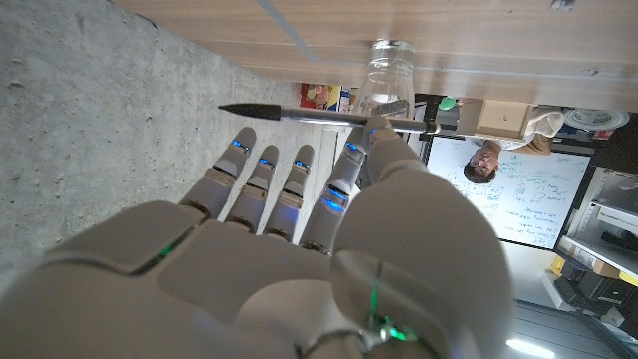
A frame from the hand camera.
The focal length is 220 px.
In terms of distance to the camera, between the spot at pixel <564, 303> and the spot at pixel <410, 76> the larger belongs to the spot at pixel <564, 303>.
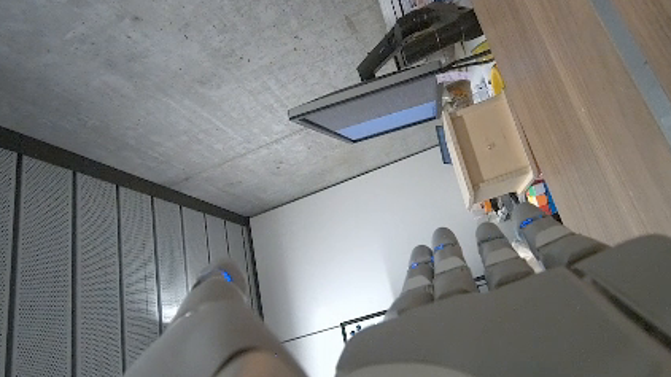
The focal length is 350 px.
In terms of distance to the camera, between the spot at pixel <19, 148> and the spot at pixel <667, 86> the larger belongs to the spot at pixel <19, 148>.
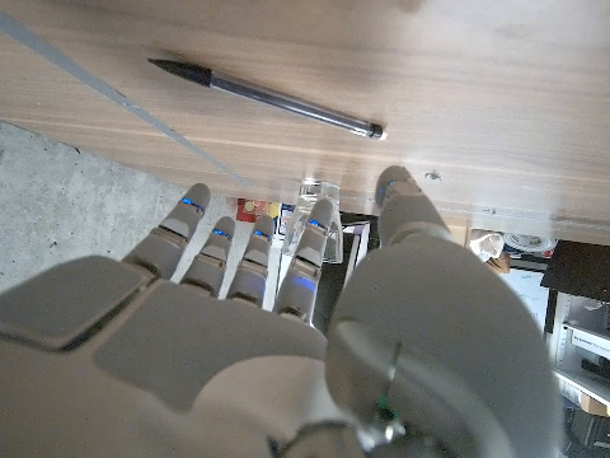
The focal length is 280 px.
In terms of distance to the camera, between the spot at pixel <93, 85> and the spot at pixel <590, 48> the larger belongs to the spot at pixel <93, 85>.
